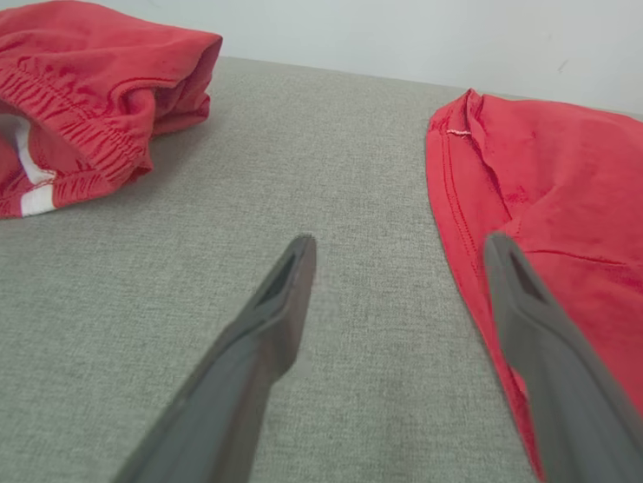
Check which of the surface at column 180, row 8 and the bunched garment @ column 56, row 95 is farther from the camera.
the surface at column 180, row 8
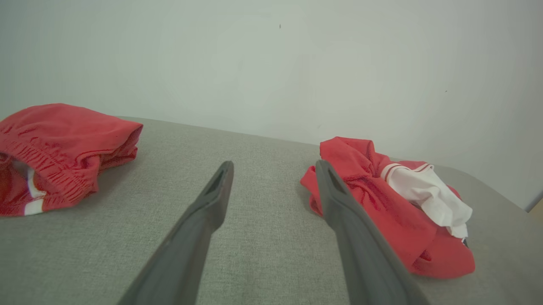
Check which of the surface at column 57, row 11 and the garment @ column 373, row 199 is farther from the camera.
the surface at column 57, row 11
